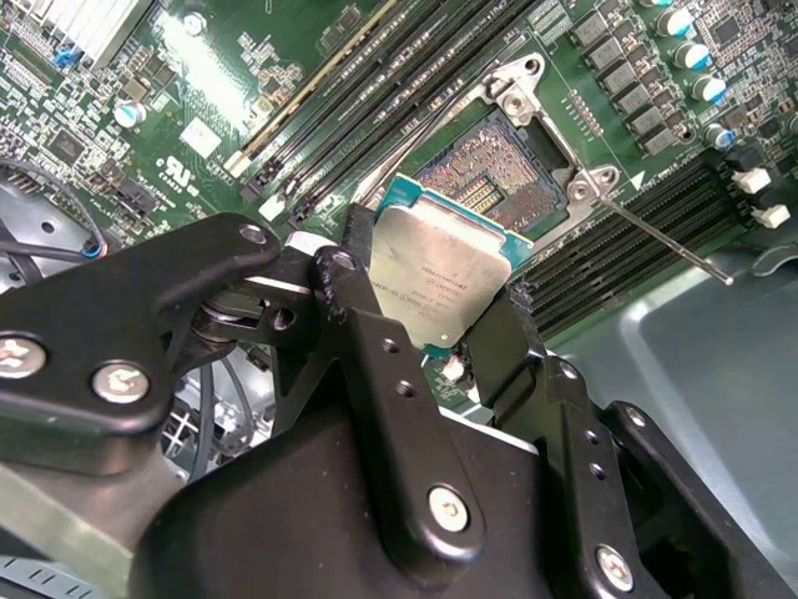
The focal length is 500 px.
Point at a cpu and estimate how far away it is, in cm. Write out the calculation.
Position in the image: (443, 267)
Edges: (373, 239), (489, 301)
Size in pixels = √((489 − 373)² + (301 − 239)²) = 132 px
Physical size ≈ 3.9 cm
Depth = focal length × physical size / size in pixels = 500 × 3.9 / 132 = 14.8 cm
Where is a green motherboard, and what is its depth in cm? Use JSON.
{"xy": [213, 87], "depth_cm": 19.0}
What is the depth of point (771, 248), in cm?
20.2
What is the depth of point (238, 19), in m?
0.177
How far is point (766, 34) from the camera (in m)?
0.174
